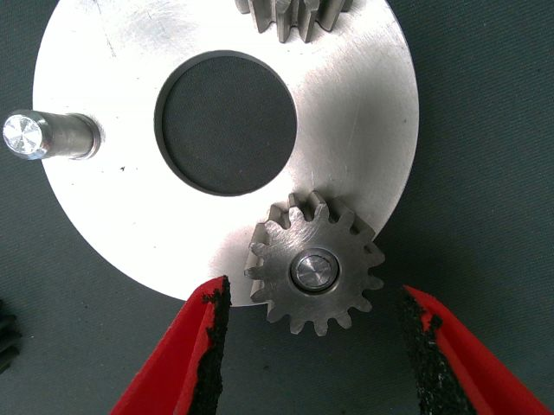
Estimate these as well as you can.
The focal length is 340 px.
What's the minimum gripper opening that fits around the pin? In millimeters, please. 14 mm or so.
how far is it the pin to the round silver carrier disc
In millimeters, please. ~58 mm
